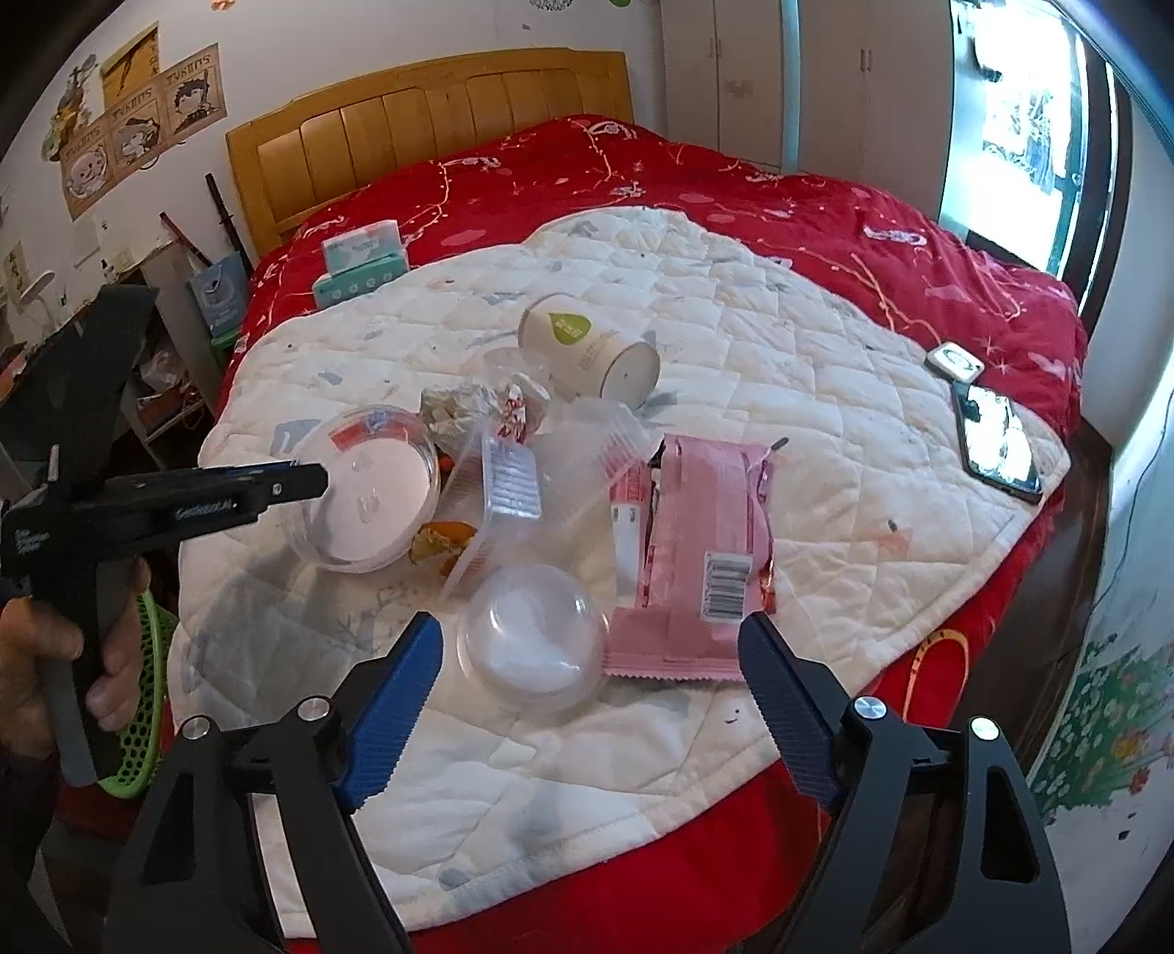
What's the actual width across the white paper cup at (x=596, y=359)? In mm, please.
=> Around 58 mm, I'd say.
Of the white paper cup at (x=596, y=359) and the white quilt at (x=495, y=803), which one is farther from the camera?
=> Probably the white paper cup.
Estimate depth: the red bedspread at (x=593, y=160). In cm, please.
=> Its depth is about 124.1 cm.
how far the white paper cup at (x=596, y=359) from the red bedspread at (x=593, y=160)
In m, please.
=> About 1.462 m, straight-line.
